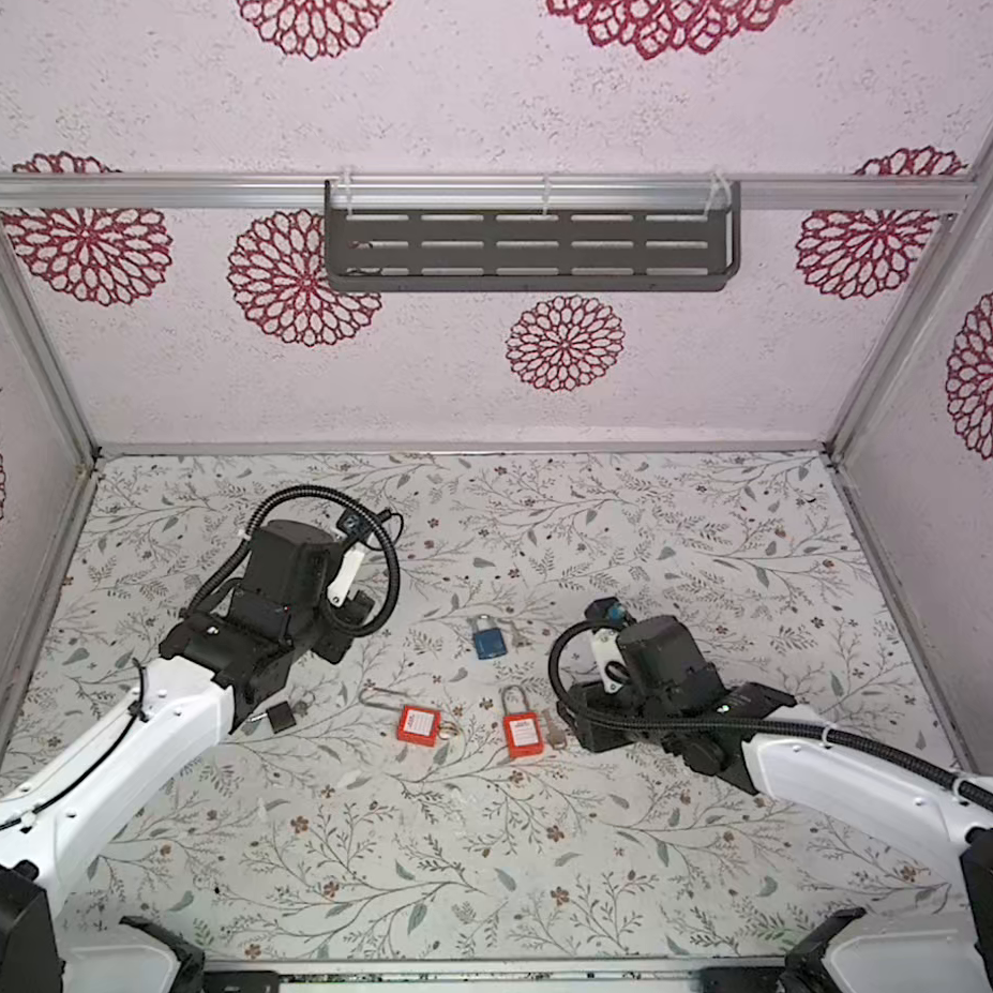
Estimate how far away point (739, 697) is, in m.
0.662
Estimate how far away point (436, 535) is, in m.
1.135
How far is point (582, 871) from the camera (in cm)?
84.8
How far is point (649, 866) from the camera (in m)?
0.851
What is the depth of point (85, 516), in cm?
117.2
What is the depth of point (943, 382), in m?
1.052
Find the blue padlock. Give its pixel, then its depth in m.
(491, 646), 1.007 m
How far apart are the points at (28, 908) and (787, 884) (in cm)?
75.2
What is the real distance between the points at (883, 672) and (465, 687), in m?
0.524
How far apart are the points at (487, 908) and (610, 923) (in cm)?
12.5
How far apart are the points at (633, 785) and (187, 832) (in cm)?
49.9
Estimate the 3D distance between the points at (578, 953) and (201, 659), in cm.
50.8
